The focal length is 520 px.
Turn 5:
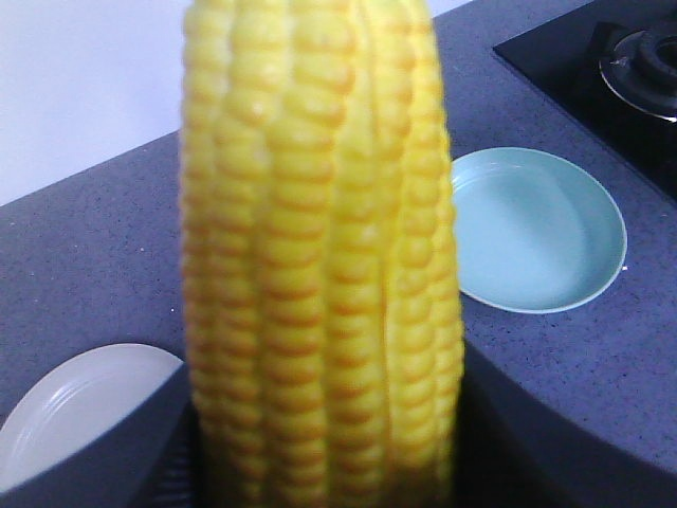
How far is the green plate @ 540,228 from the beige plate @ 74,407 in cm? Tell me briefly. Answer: Around 45.6 cm, point to point.
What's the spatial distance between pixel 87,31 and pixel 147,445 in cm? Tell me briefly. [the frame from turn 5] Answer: They're about 53.8 cm apart.
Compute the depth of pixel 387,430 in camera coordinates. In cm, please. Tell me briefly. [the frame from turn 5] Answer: Depth: 8.3 cm.
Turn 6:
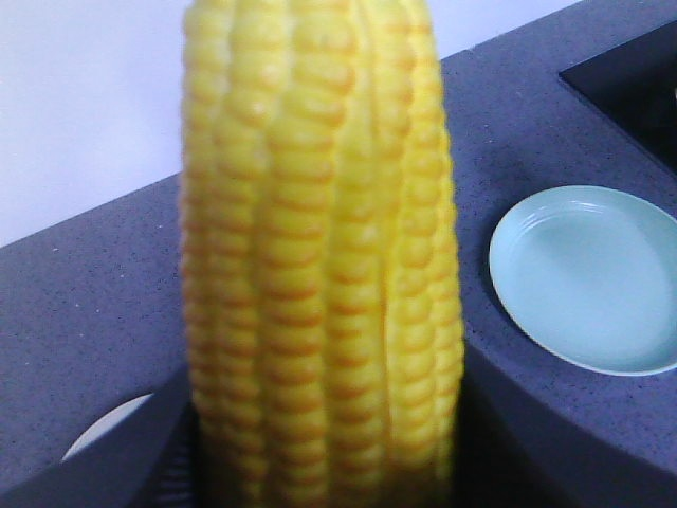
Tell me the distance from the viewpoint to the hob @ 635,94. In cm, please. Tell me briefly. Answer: Roughly 62.6 cm.
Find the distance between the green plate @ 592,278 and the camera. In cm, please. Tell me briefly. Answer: Estimated at 49.2 cm.
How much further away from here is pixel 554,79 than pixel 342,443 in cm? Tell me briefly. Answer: 57.5 cm behind.
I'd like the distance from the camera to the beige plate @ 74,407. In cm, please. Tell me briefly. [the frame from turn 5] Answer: Roughly 45.8 cm.
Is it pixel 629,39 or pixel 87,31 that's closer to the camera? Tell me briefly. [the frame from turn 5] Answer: Pixel 87,31 is closer.
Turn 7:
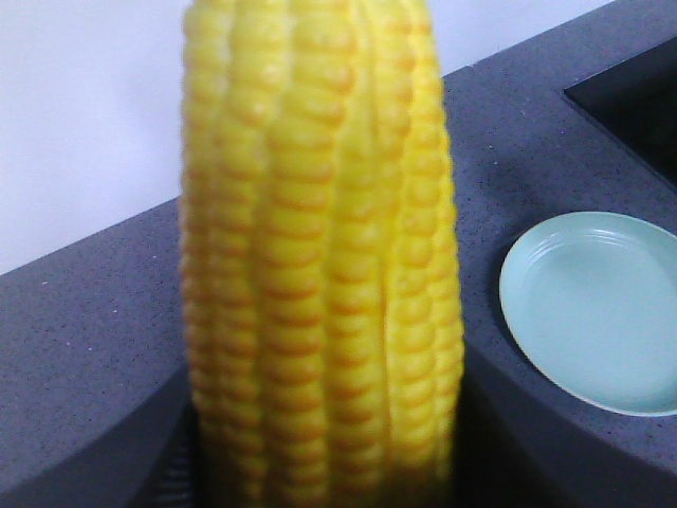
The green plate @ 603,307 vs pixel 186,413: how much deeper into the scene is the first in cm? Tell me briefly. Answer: Around 38.6 cm deeper.
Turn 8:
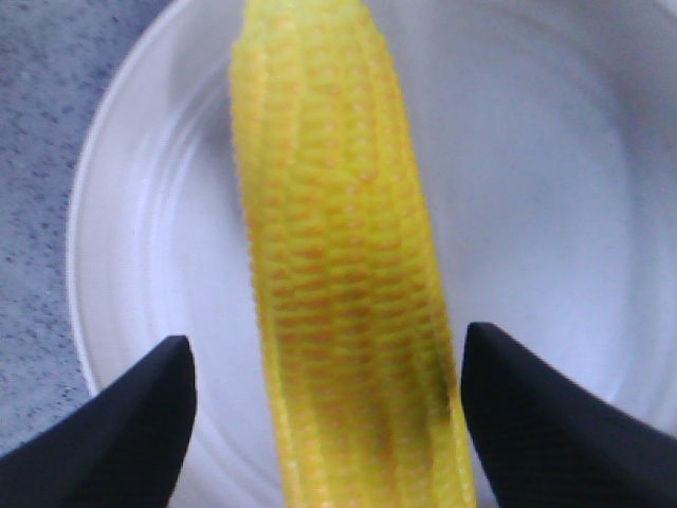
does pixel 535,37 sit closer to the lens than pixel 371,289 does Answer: no
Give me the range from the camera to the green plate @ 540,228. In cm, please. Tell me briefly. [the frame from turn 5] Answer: Approximately 50.4 cm.
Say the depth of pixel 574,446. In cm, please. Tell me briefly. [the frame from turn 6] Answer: Its depth is about 7.0 cm.
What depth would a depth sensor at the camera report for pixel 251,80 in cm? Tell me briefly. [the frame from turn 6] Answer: Roughly 7.3 cm.
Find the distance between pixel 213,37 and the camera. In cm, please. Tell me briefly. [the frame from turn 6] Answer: Approximately 7.4 cm.
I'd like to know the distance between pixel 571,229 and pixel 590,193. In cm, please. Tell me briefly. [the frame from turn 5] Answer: Around 4.7 cm, point to point.
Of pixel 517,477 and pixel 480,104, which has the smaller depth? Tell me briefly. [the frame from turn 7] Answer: The closer one is pixel 517,477.
